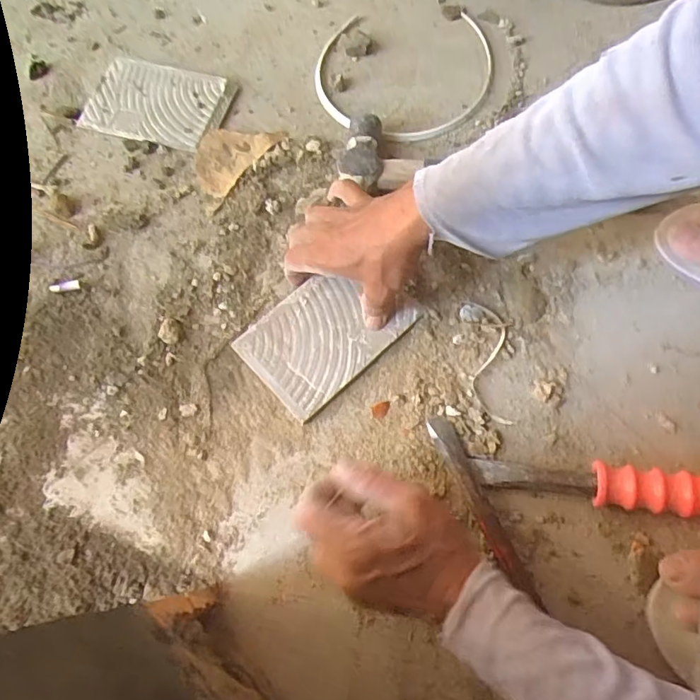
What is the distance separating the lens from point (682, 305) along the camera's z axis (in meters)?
0.48

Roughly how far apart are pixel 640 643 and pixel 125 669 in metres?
0.36

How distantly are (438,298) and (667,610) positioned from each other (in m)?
0.30

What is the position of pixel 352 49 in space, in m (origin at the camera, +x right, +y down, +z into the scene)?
(0.003, -0.328, 0.584)

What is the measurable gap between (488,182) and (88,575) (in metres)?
0.41

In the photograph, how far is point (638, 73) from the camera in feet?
0.92

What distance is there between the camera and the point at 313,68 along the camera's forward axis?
1.912 feet

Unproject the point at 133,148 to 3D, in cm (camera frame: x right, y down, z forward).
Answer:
(-22.4, -20.8, 55.5)

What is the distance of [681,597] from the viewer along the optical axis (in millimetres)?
383

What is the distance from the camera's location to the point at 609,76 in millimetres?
290

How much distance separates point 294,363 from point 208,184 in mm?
213

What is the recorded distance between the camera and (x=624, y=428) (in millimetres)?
446

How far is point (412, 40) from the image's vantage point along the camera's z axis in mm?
595

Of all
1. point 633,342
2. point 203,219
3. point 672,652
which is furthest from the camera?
point 203,219

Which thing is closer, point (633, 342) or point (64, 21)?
point (633, 342)

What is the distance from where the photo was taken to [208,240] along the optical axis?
0.52m

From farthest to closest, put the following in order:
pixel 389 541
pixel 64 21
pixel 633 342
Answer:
pixel 64 21
pixel 633 342
pixel 389 541

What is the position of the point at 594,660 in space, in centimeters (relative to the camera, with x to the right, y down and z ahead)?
(13.3, 16.9, 29.2)

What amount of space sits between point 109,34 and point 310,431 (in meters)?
0.51

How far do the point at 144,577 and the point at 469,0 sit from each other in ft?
2.21

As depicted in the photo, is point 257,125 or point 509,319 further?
point 257,125

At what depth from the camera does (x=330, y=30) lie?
1.980ft

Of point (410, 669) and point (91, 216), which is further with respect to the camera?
point (91, 216)
